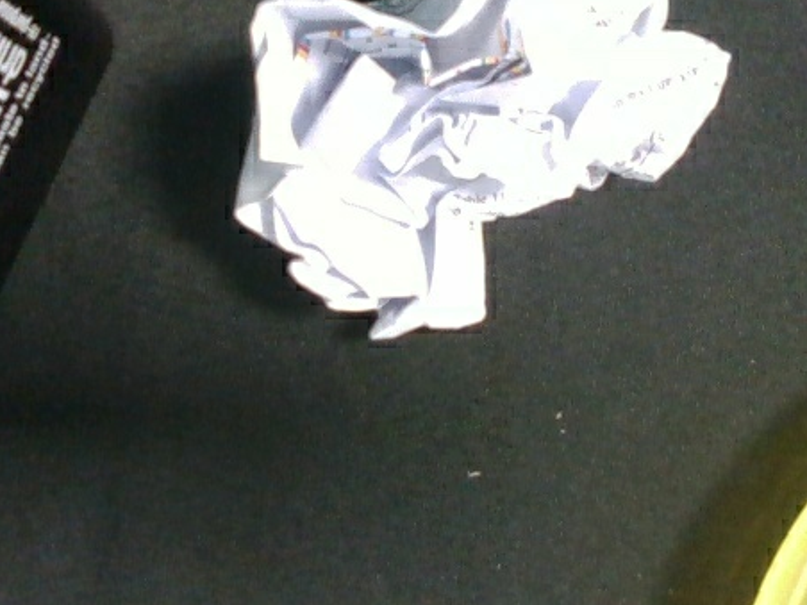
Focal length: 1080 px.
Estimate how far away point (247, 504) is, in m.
0.23
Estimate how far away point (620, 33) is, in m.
0.19
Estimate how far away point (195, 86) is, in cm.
23.1
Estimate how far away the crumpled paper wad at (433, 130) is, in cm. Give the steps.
Actual span ~ 8.4 cm
Opposite edges: (241, 226), (668, 13)
Span in pixels = sqrt((668 - 241)**2 + (226 - 13)**2) = 477 px
Depth = focal length * actual span / span in pixels = 1080 * 8.4 / 477 = 19.0 cm
